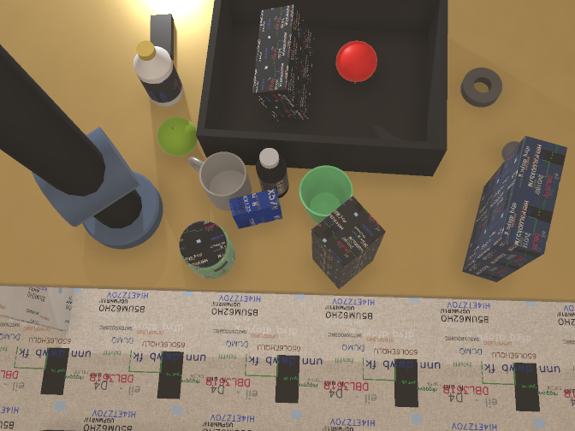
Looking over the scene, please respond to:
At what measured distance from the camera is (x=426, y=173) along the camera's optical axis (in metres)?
1.03

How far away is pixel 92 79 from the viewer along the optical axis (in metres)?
1.13

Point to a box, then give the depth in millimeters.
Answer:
(346,242), 821 millimeters

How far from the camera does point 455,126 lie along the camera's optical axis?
1.07 meters

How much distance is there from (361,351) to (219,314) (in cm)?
43.9

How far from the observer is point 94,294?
72.20 inches

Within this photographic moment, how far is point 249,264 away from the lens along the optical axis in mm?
1017

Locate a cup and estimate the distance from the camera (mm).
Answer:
(324, 191), 1039 mm

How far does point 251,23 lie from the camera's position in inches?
45.05

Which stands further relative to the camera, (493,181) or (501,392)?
(501,392)

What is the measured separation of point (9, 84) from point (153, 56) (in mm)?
456

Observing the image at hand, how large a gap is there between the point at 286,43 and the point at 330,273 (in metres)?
0.39

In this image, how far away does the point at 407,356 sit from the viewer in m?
1.74

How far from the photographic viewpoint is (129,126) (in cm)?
110.1

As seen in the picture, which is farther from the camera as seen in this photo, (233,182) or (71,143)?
(233,182)

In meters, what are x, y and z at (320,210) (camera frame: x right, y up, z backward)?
(0.057, 0.008, -1.034)

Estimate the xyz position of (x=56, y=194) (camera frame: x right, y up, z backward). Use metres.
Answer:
(-0.319, 0.029, -0.827)

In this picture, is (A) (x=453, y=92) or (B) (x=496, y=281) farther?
(A) (x=453, y=92)

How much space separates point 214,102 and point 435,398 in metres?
1.13

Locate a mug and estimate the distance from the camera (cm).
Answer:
(222, 178), 106.0 cm
